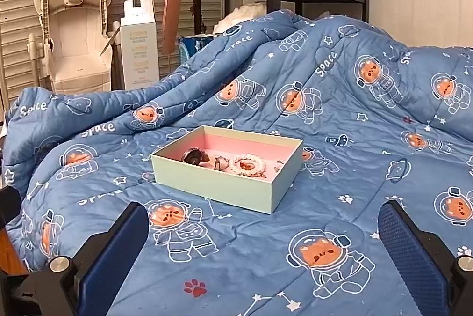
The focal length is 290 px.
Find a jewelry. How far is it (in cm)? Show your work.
Pixel: (245, 165)
Edge pixels: (230, 162), (265, 168)
Size in the image = √((265 - 230)² + (168 - 162)²) = 36 px
Actual size ≈ 6.2 cm
Distance = focal length × actual size / size in the image = 290 × 6.2 / 36 = 49.9 cm
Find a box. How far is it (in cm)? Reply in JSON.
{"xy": [139, 51], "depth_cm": 80.9}
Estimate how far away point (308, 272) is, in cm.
26.3
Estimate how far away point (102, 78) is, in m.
1.31
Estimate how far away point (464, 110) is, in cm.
51.0
